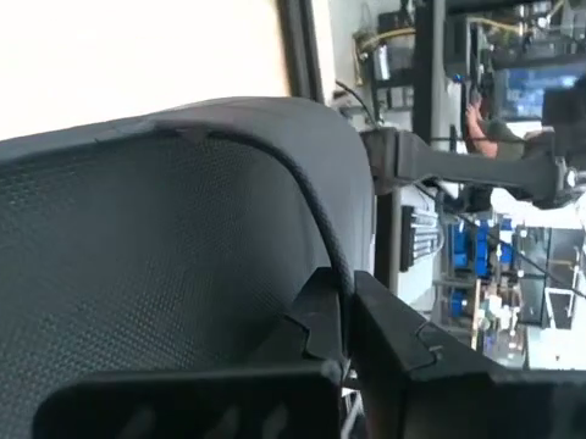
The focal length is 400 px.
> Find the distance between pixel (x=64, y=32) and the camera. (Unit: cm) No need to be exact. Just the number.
22
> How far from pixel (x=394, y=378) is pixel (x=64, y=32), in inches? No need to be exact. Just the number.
10
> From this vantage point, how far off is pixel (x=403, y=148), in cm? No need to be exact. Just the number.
54
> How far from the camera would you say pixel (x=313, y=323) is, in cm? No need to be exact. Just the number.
7
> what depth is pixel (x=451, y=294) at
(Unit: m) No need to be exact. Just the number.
5.29
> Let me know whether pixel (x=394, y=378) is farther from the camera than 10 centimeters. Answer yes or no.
no
